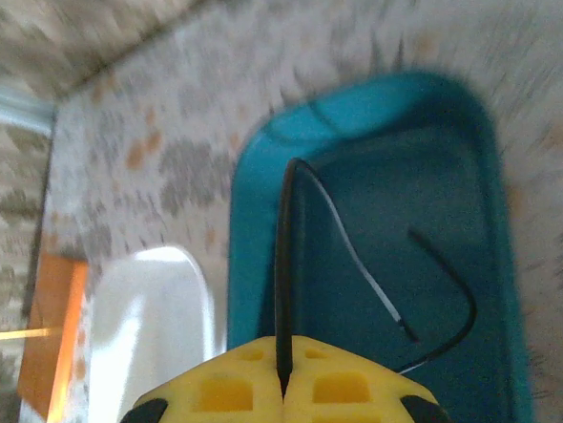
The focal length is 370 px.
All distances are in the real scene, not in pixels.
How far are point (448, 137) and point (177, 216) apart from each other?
28.0 centimetres

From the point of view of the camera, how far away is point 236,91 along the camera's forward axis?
37.3 cm

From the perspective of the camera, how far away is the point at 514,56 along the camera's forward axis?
22.3 centimetres

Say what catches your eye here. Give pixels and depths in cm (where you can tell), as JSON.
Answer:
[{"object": "teal tray", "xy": [247, 233], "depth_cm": 26.3}, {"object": "loose black cable", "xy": [282, 257]}]

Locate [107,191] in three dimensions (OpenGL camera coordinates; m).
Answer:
(-0.237, 0.027, -0.503)

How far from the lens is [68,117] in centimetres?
62.7

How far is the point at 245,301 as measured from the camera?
0.255m

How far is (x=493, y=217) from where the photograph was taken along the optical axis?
0.158m

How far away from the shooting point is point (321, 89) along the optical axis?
1.011 ft

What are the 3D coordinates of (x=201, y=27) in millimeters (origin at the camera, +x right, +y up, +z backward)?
(-92, 212, -426)

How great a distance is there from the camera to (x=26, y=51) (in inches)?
21.24

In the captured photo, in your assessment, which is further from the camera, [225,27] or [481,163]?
[225,27]

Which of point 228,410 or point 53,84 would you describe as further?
point 53,84

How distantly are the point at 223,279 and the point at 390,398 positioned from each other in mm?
263

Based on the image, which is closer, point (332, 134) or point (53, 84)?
point (332, 134)

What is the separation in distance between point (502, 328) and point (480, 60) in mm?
163

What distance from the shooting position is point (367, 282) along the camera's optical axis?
0.834 ft

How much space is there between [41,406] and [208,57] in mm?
499
